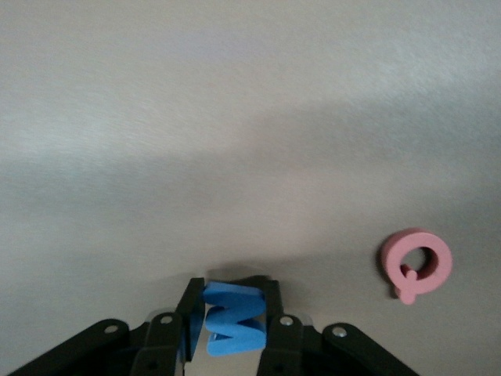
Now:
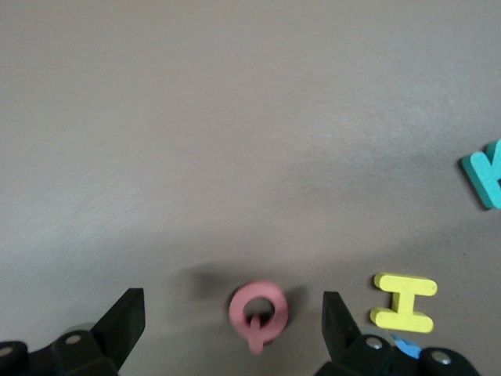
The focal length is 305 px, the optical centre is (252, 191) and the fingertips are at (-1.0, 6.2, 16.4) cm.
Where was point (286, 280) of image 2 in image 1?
[455, 232]
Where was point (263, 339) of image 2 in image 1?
[418, 291]
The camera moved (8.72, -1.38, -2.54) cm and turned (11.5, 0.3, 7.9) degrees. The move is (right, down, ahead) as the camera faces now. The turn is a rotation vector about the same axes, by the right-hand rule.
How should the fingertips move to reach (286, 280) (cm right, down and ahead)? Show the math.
Match in image 1: (455, 232)
Lens distortion: small
Without the rotation = (455, 232) rotated by (-11.5, -0.3, -7.9) degrees = (469, 266)
Parallax in x = 469 − 286 = 183 px
Pixels from centre = 469 − 252 = 217 px
Depth = (focal length × move right − pixels from centre × move ahead) / parallax = (305 × 8.72 − 217 × (-2.54)) / 183 = (2659.6 − (-551.18)) / 183 = 3210.78 / 183 = 17.5 cm
Right of the camera = (x − centre x) × depth / focal length = (286 − 252) × 17.5 / 305 = 2.0 cm
Down from the camera = (y − centre y) × depth / focal length = (280 − 191) × 17.5 / 305 = 5.1 cm
From the fingertips = (right, down, depth) − fingertips = (2.0, 5.1, 17.5) − (-1.0, 6.2, 16.4) = (3.0, -1.1, 1.1) cm
Between the fingers? maybe
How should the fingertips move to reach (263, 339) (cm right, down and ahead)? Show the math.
Match in image 1: (418, 291)
Lens distortion: small
Without the rotation = (418, 291) rotated by (-11.5, -0.3, -7.9) degrees = (447, 337)
Parallax in x = 447 − 263 = 184 px
Pixels from centre = 447 − 252 = 195 px
Depth = (focal length × move right − pixels from centre × move ahead) / parallax = (305 × 8.72 − 195 × (-2.54)) / 184 = (2659.6 − (-495.3)) / 184 = 3154.9 / 184 = 17.1 cm
Right of the camera = (x − centre x) × depth / focal length = (263 − 252) × 17.1 / 305 = 0.6 cm
Down from the camera = (y − centre y) × depth / focal length = (339 − 191) × 17.1 / 305 = 8.3 cm
From the fingertips = (right, down, depth) − fingertips = (0.6, 8.3, 17.1) − (-1.0, 6.2, 16.4) = (1.6, 2.1, 0.7) cm
Between the fingers? no
